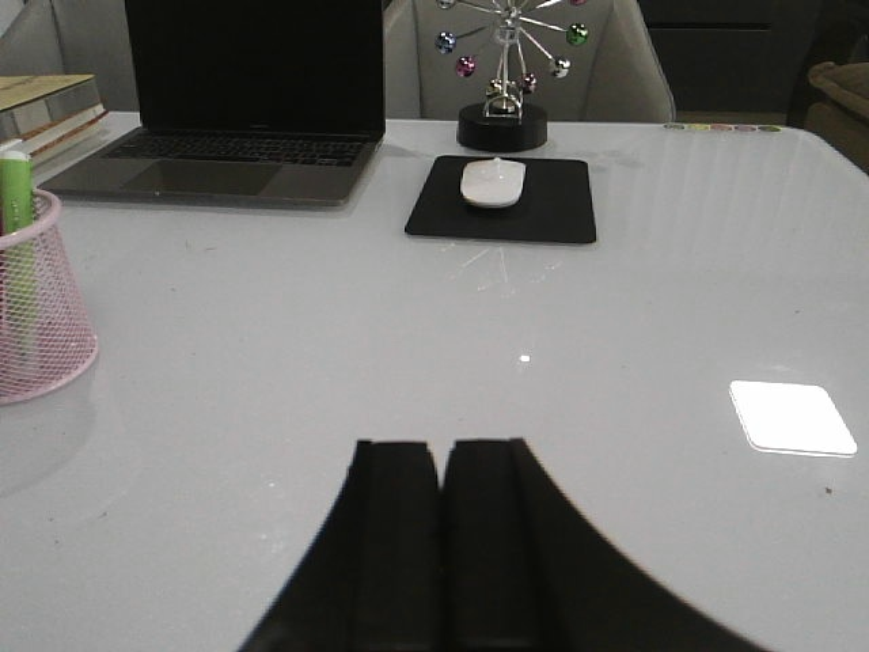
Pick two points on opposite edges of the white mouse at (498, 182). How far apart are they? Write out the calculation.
Physical size: about 5.6 cm
Opposite edges: (460, 182), (522, 182)
Size in the image = 522 - 460 = 62 px
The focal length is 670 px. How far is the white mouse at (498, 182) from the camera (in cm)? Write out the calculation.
Depth = focal length * physical size / size in the image = 670 * 5.6 / 62 = 60.5 cm
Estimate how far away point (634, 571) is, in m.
0.078
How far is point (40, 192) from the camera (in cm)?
40.4
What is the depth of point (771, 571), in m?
0.289
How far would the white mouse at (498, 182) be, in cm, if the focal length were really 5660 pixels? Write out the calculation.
Depth = focal length * physical size / size in the image = 5660 * 5.6 / 62 = 511.2 cm
